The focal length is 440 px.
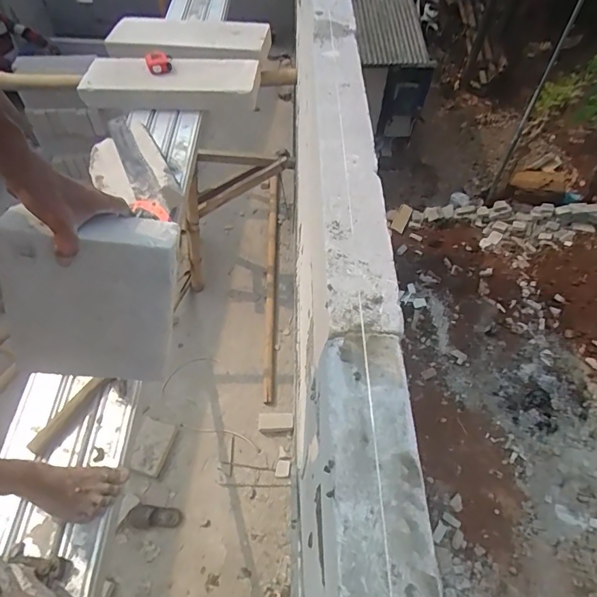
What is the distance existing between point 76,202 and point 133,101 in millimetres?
1280

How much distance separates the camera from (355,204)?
0.524m

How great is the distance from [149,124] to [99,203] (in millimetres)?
1180

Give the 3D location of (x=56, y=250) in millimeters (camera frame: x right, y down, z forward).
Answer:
(-276, -55, 507)

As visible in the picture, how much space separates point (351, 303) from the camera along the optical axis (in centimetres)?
44.9

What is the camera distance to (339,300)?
0.453 meters

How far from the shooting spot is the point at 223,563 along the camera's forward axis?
235.0 cm

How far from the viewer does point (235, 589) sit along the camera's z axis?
230.2 cm

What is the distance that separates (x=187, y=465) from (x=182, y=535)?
37.5 centimetres

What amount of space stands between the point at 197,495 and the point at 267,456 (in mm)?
446

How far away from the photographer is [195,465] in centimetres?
264.3

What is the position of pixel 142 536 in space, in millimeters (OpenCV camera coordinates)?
(-860, 1306, 2439)

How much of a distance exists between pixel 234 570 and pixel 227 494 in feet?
1.241

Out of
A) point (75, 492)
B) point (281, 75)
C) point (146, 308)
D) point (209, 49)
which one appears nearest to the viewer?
point (146, 308)

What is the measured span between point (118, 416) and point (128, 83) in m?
1.181

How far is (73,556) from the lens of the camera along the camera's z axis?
795 millimetres

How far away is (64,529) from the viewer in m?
0.817

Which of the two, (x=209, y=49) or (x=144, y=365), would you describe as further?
(x=209, y=49)

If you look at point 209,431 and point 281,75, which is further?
point 209,431

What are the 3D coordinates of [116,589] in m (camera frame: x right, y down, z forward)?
(-0.951, 1.525, 2.321)

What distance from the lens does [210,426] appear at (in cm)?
278.8

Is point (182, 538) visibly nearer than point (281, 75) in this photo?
No

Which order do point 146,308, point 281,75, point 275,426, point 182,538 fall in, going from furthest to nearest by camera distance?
point 275,426 → point 182,538 → point 281,75 → point 146,308
